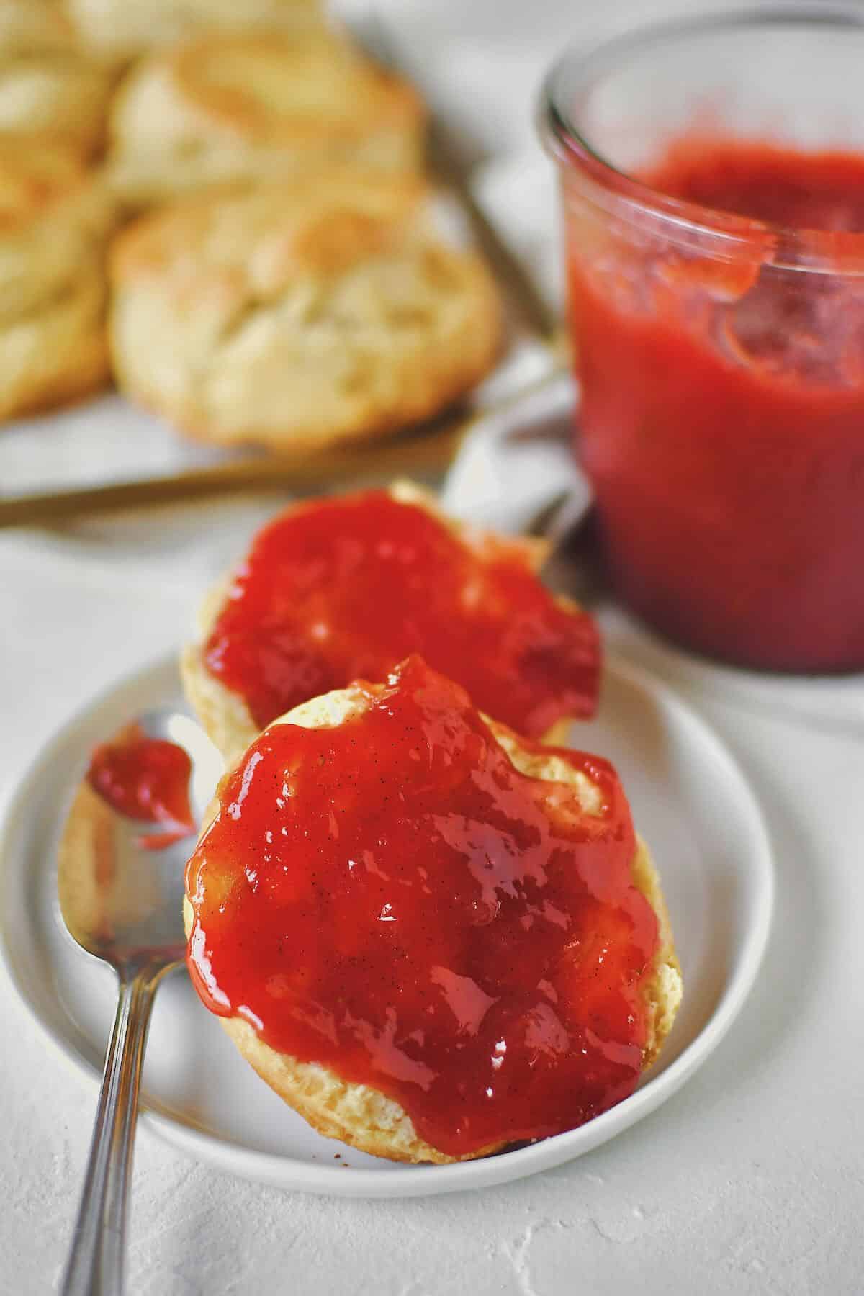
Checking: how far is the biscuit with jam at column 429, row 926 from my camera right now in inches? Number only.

9.6

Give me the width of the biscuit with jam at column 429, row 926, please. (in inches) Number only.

2.6

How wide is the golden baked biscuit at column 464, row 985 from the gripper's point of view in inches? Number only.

2.6

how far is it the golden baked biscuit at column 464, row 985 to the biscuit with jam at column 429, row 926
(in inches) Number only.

0.4

